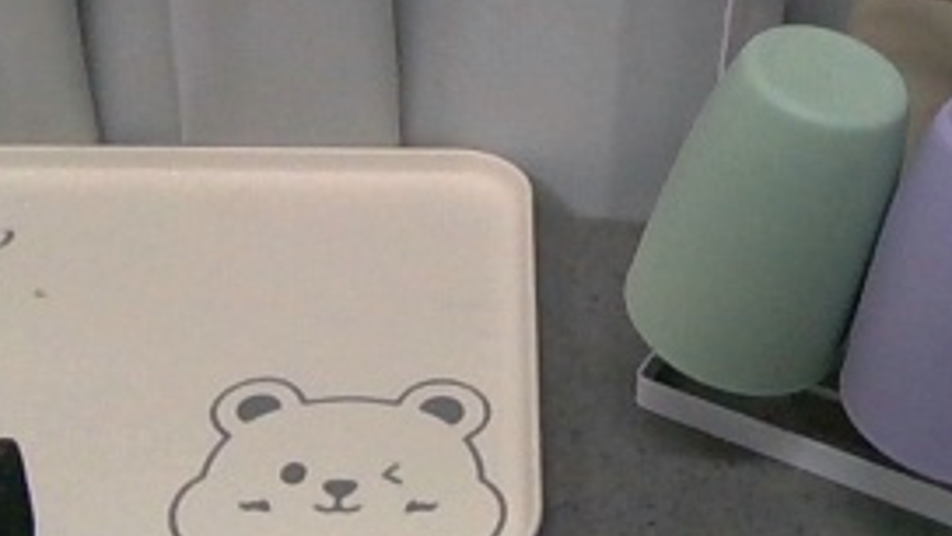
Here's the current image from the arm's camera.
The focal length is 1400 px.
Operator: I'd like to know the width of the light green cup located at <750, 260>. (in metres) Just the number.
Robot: 0.066
